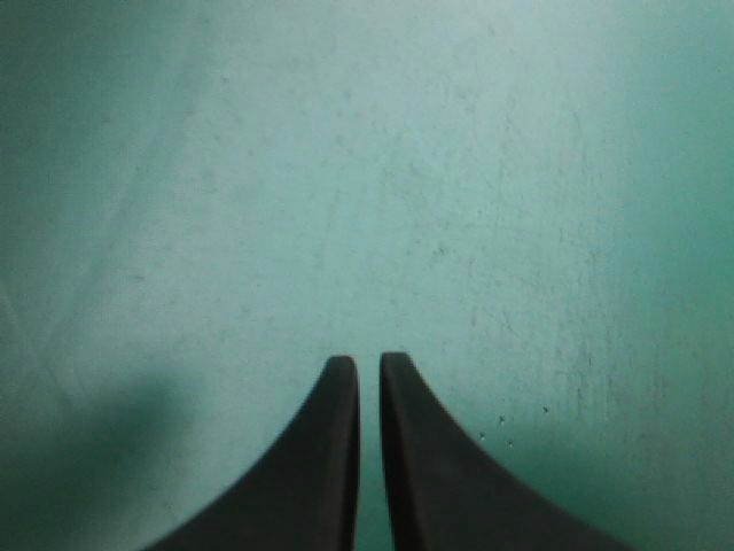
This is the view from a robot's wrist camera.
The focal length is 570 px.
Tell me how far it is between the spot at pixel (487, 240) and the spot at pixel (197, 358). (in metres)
Looks like 0.143 m.
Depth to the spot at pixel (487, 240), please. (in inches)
Somewhere near 10.3 in.
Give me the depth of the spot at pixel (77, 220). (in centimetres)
16.4 cm from the camera.
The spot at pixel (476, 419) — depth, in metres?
It's roughly 0.232 m from the lens.
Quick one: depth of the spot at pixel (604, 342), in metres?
It's about 0.294 m away.
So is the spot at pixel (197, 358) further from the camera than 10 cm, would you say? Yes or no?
Yes.
